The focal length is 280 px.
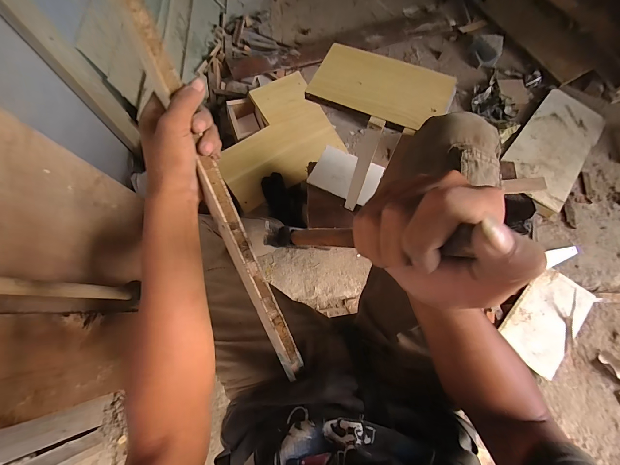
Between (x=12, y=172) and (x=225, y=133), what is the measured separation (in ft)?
2.35

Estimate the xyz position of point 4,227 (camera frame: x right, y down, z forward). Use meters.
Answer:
(-0.559, -0.009, 0.517)

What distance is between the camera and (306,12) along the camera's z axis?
1422mm

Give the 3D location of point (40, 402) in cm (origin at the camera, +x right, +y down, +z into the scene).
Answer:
(-48.2, 30.4, 50.7)

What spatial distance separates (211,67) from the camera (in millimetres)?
1224

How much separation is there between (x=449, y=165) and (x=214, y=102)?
1.09 m

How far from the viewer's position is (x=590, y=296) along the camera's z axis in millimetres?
939

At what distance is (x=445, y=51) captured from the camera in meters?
1.31

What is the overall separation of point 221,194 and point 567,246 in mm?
1251

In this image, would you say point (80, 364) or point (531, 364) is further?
point (531, 364)

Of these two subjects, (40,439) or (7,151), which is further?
(40,439)

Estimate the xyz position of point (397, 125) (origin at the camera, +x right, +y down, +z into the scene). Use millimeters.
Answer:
(155, -192, 505)

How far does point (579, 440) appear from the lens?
2.831 ft

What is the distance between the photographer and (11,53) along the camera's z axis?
1.980ft

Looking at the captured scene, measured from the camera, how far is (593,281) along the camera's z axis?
983 millimetres

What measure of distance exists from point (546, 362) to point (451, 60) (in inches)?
50.05

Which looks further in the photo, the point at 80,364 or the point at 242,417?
the point at 80,364

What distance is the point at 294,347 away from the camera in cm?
37.1

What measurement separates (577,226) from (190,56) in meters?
1.64

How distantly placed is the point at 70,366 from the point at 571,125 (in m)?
1.81

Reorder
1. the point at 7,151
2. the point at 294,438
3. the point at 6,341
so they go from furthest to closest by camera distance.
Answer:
1. the point at 7,151
2. the point at 6,341
3. the point at 294,438

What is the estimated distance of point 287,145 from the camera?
40.91 inches

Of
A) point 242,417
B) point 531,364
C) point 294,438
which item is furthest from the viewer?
point 531,364
